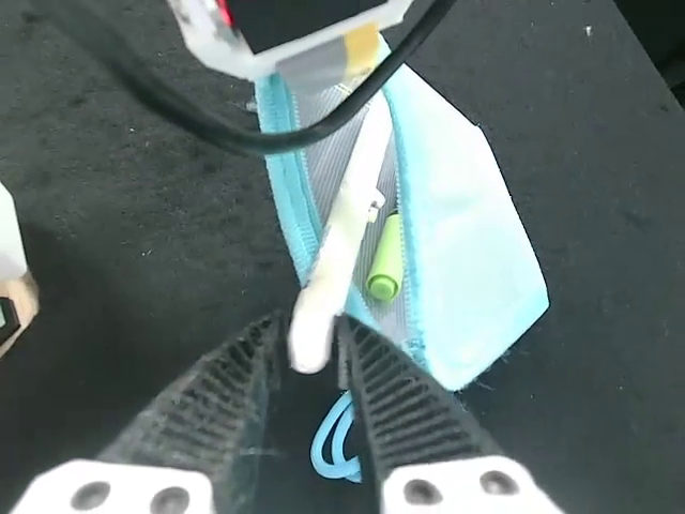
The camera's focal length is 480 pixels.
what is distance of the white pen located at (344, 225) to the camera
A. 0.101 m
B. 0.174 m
B
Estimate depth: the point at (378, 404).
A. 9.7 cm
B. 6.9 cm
A
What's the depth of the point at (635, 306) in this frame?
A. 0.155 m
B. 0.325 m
B
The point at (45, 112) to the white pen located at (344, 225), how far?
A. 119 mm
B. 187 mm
B
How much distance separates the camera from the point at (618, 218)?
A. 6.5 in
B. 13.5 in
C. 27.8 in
B
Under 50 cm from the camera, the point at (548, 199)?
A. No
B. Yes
B
